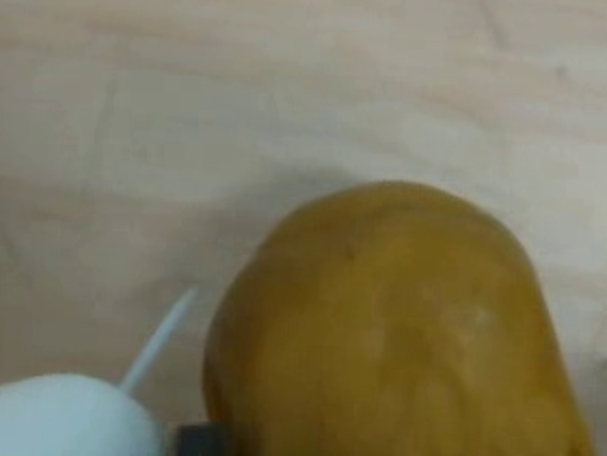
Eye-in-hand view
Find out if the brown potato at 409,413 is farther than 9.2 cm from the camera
Yes.
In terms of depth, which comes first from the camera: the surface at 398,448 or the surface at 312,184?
The surface at 398,448 is the nearer one.
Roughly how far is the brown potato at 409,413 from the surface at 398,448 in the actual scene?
Roughly 0.5 cm.
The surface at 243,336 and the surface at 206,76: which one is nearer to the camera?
The surface at 243,336 is in front.
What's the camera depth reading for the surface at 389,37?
24.7 cm.
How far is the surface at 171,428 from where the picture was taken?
Roughly 23.0 cm from the viewpoint.
